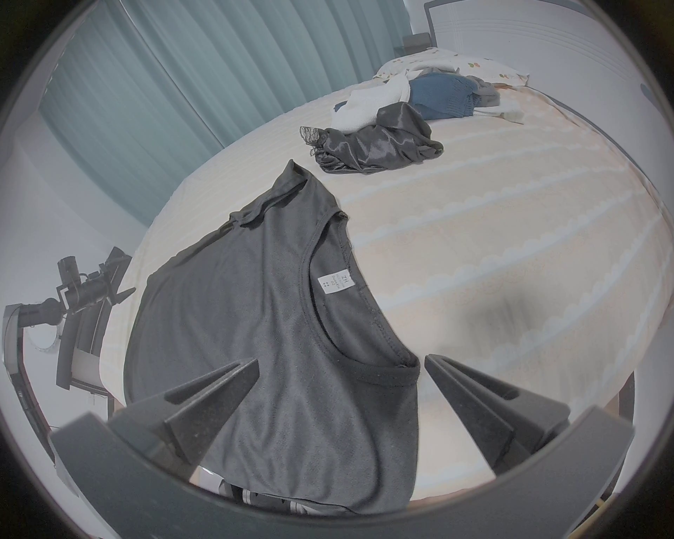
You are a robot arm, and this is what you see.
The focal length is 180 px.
Find the difference in distance from the camera, the point at <281, 240> versus the point at <272, 365>.
Answer:
Around 0.080 m.
Can you tell how far the point at <479, 200> is from the camera?
Answer:
Around 0.170 m.
How far does the point at <180, 353> lie from the point of view of this shot?
Answer:
Around 0.208 m.
For the log: distance between the point at <180, 353> and the point at <272, 365>?
Answer:
Around 0.185 m.
Is the point at <210, 135> less than 0.44 m out from the lens? Answer yes or no.
Answer:
No.
What's the z-distance of the point at <276, 266> from the camera?
Answer:
Around 0.217 m.
